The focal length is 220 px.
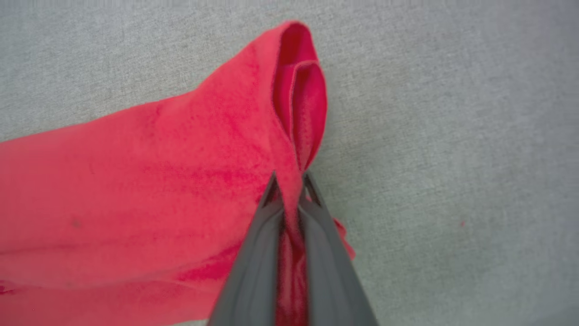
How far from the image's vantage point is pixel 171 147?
134 mm

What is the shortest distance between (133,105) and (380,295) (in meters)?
0.201

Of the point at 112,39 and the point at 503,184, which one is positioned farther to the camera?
the point at 112,39

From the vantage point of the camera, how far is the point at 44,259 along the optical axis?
13.6cm

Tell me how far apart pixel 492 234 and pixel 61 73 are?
1.034 feet

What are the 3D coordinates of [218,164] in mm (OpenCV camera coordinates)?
(-40, 2, 129)

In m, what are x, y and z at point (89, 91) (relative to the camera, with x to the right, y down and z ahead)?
(-0.141, -0.050, 0.153)

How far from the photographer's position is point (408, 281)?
131 mm

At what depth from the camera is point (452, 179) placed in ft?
0.430

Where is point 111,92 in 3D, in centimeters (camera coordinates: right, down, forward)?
(-12.3, -4.8, 15.1)

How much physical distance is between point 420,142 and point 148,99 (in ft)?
0.584

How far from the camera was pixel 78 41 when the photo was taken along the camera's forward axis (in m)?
0.161

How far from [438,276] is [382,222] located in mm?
48

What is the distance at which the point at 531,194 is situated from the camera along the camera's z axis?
12.7 centimetres

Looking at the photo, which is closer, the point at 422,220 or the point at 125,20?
the point at 422,220

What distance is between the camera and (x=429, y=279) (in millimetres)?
131

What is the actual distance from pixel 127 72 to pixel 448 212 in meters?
0.229

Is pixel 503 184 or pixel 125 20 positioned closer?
pixel 503 184

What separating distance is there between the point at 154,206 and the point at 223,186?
4.6 cm

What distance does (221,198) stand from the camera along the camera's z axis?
0.131 meters

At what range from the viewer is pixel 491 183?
129 mm
